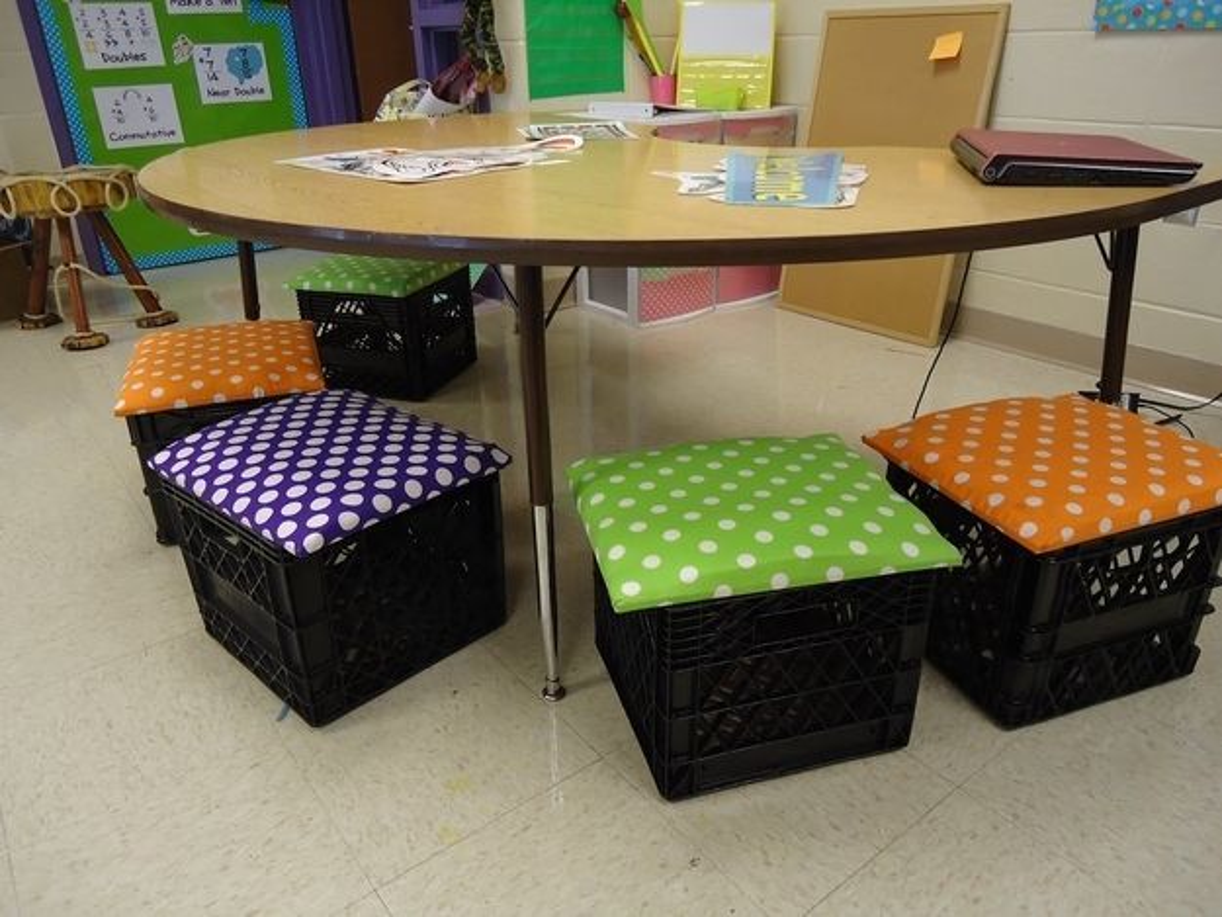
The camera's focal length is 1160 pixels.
how far is it the purple polka dot cushion near 321,466 to the green polka dot cushion near 743,521
(Unit: metres) Tell me briefly.
Answer: Best guess: 0.49 m.
Please work out how wide the storage bin near 757,603 is. (Unit: metres) Tell me briefly.
Answer: Around 0.36 m across.
Check the length of the black plastic crate near 350,597. (Unit: metres) Tell me briefly.
Answer: About 0.36 m.
What's your best estimate of how long the black milk crate near 767,677 is? (Unit: metres) Tell me briefly.
Answer: Roughly 0.32 m at its longest.
